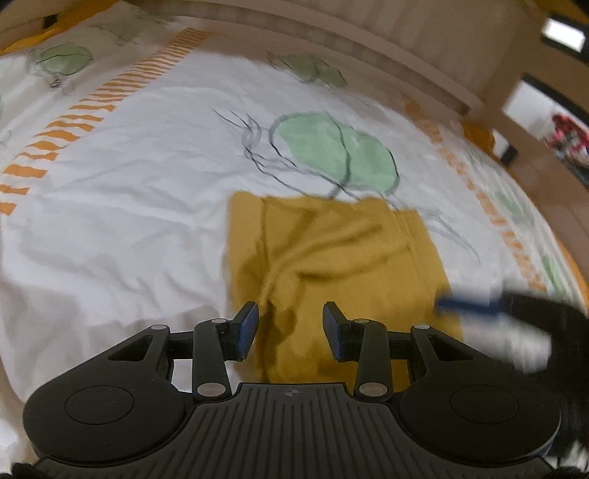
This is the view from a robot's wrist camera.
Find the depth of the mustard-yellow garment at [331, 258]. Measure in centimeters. 25.9 cm
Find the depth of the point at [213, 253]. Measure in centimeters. 23.4 cm
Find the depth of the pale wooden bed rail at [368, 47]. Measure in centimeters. 93.5 cm
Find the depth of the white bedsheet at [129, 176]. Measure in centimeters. 25.9 cm
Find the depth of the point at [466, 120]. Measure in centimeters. 112.4 cm
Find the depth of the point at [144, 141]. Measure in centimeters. 31.0 cm
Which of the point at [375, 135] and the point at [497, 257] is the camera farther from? The point at [375, 135]
